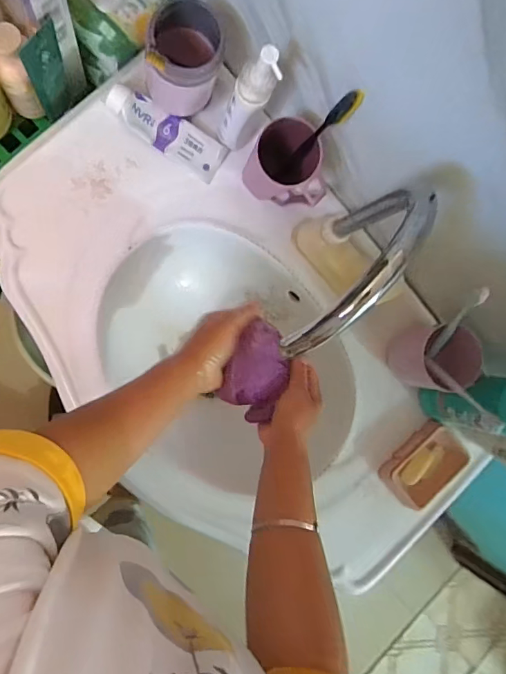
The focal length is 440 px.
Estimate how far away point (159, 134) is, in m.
0.56
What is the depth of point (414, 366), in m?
0.54
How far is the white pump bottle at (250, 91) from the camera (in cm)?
51.9
